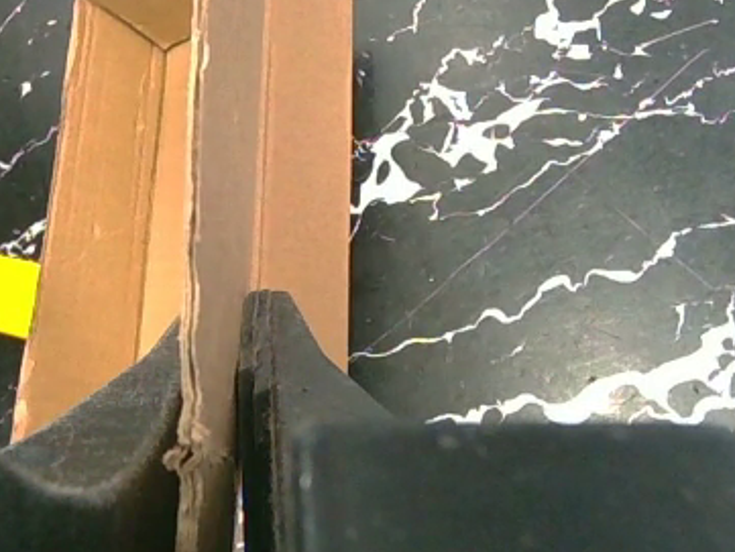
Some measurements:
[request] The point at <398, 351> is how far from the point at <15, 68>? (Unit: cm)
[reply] roughly 22.0 centimeters
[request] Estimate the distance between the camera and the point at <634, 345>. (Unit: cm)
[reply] roughly 26.1 centimeters
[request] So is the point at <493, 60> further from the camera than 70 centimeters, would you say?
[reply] no
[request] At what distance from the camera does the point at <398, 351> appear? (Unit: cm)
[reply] roughly 27.6 centimeters
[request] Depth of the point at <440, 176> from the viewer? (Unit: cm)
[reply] roughly 28.9 centimeters
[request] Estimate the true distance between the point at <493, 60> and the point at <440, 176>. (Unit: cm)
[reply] roughly 4.9 centimeters
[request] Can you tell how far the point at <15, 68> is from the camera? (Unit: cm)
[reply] roughly 34.6 centimeters
